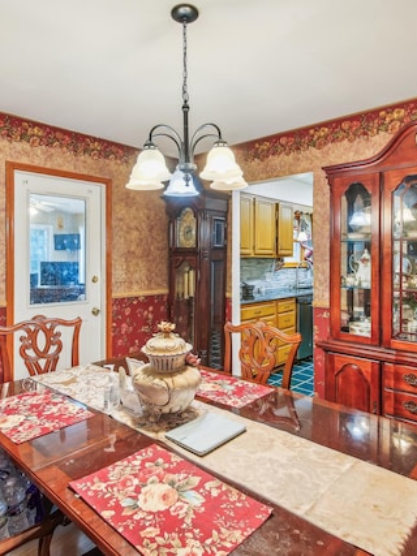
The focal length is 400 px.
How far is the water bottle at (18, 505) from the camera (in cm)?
143.9
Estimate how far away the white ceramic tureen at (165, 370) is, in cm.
141.1
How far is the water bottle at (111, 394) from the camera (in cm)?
163.5
